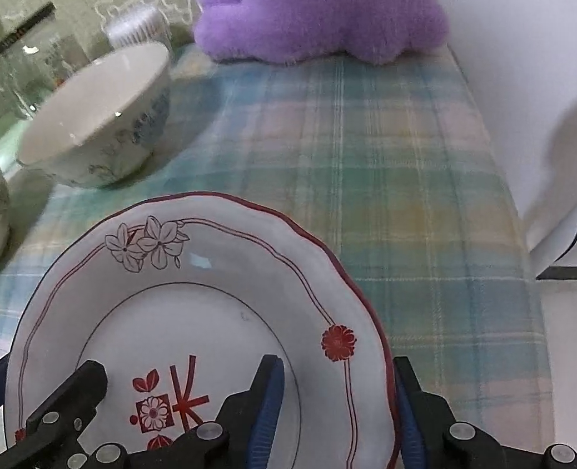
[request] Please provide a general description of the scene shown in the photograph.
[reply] A large pale dish with red trim and floral decoration sits in the foreground on a plaid cloth, with black gripper parts visible along the lower edge. Behind it are a smaller pale bowl, some glassware and a fuzzy purple object. A white surface is visible on the right side.
[request] Let me check the distance from the large floral bowl at x=98, y=115 to pixel x=60, y=272. Use a full sentence.
[reply] A string stretched from the large floral bowl at x=98, y=115 to pixel x=60, y=272 would measure 15.7 cm.
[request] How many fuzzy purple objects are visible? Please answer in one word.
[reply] One
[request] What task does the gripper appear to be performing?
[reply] Grasping or handling the large decorated dish.
[request] Is pixel x=173, y=299 further away from the camera than the large floral bowl at x=98, y=115? (yes/no)
[reply] No
